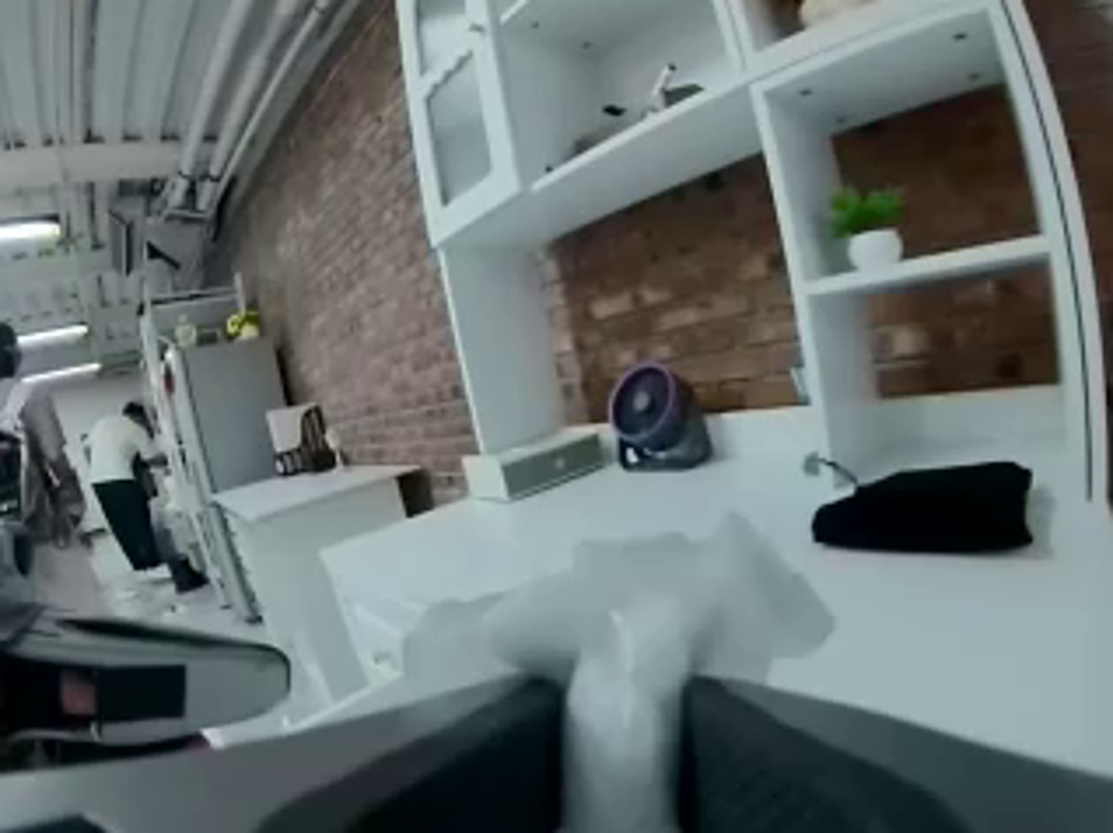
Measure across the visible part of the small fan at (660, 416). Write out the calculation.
Physical size ~ 16.6 cm
Edges: (610, 416), (701, 416)
Size in pixels = 701 - 610 = 91 px
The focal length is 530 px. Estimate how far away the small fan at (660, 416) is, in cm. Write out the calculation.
Distance from the camera = focal length * physical size / size in pixels = 530 * 16.6 / 91 = 96.7 cm
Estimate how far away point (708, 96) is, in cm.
58.6
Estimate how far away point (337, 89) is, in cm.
181.5
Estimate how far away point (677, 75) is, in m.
0.848
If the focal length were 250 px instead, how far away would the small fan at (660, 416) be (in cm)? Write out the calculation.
Distance from the camera = focal length * physical size / size in pixels = 250 * 16.6 / 91 = 45.6 cm
